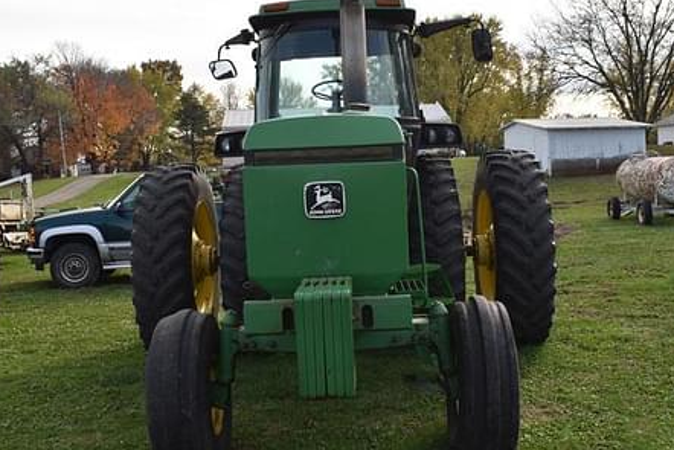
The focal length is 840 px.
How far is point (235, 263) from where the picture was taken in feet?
16.6

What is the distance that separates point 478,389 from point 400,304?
519 millimetres

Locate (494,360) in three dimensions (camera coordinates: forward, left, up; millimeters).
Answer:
(3740, -702, -602)

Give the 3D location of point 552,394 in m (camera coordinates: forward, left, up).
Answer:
(5.07, -1.30, -1.02)

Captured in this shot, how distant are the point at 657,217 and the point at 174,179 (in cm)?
1447

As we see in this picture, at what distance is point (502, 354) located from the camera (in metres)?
3.75

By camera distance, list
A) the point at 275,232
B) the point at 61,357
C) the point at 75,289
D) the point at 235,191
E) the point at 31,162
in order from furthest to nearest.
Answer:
the point at 31,162 → the point at 75,289 → the point at 61,357 → the point at 235,191 → the point at 275,232

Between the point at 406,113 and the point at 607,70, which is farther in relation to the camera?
the point at 607,70

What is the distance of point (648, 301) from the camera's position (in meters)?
7.89

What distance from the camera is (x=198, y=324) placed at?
391 centimetres

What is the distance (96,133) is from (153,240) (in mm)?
57684

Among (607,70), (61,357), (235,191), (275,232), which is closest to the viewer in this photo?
(275,232)

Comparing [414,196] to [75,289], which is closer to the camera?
[414,196]

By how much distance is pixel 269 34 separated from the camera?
19.8 feet

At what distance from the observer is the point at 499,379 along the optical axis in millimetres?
3731

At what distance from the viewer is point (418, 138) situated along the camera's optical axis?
224 inches

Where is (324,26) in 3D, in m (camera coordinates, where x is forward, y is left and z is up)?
(5.85, 0.09, 1.39)

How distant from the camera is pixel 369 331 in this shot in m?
3.94

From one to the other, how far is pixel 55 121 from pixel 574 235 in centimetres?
4892

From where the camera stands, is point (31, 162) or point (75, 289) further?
point (31, 162)

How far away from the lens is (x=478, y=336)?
380cm

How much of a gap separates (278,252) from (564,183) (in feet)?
97.3

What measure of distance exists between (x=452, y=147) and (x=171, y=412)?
10.1 ft
